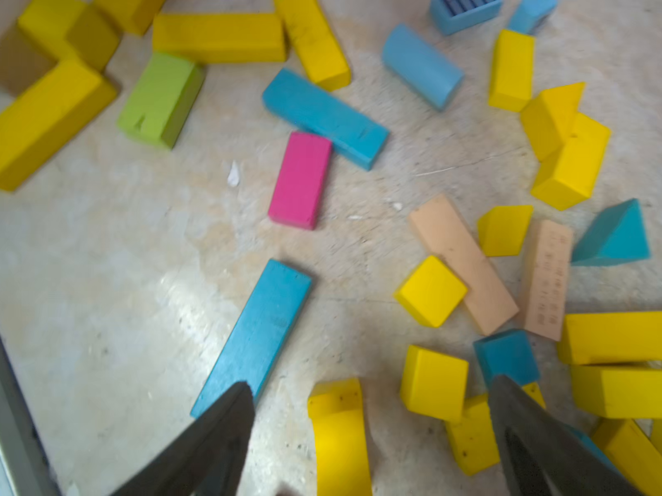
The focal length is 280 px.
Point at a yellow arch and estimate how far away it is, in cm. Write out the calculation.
Pixel: (340, 430)
Edges: (315, 441), (365, 436)
Apparent span = sqrt((365 - 315)^2 + (441 - 436)^2) = 50 px
Physical span: about 2.8 cm
Distance = focal length * physical span / apparent span = 280 * 2.8 / 50 = 15.7 cm
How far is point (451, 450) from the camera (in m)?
0.173
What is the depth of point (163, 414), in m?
0.163
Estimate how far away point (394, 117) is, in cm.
22.2
